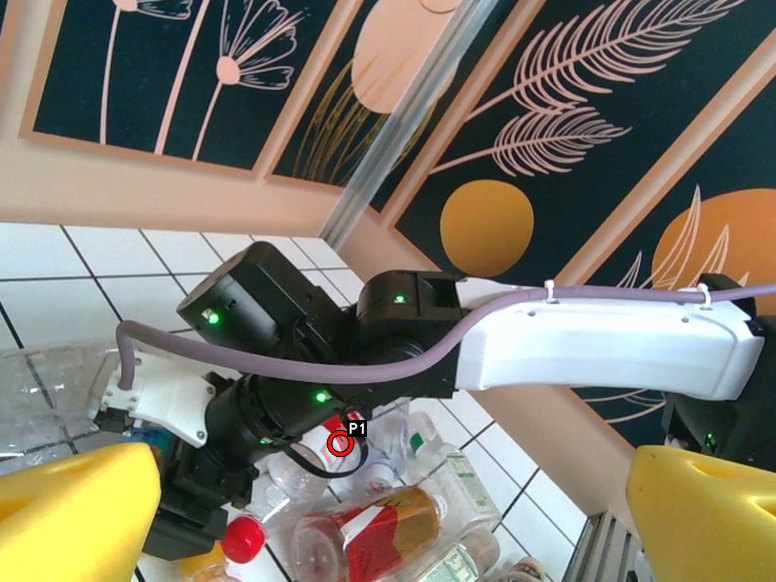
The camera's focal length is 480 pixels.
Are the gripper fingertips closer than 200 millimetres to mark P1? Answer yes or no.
no
